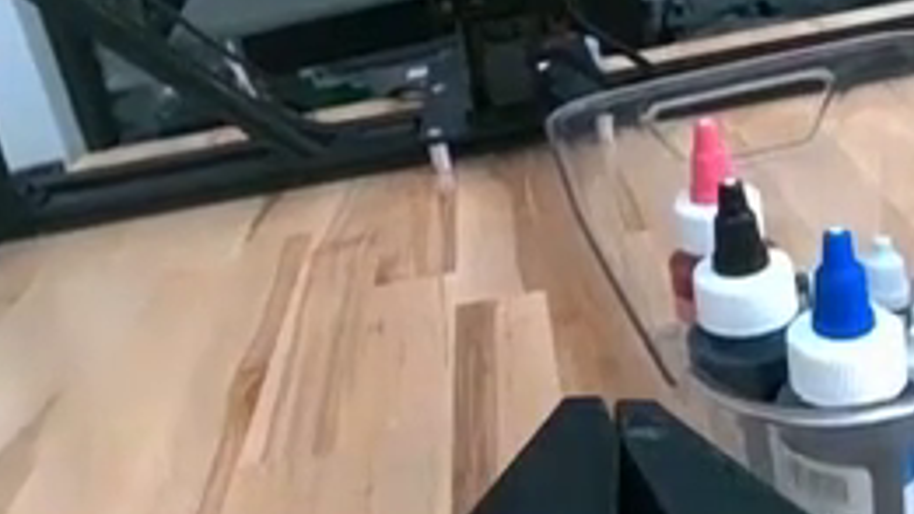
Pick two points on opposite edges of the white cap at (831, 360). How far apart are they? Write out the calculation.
True size ≈ 2.6 cm
Edge pixels: (789, 360), (905, 360)
Size in the image = 905 - 789 = 116 px
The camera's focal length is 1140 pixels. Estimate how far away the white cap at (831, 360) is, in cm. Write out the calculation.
Depth = focal length · true size / size in the image = 1140 · 2.6 / 116 = 25.6 cm
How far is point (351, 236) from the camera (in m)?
0.66
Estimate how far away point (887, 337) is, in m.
0.27
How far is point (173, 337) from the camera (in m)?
0.58
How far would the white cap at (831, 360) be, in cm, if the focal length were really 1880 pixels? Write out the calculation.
Depth = focal length · true size / size in the image = 1880 · 2.6 / 116 = 42.1 cm
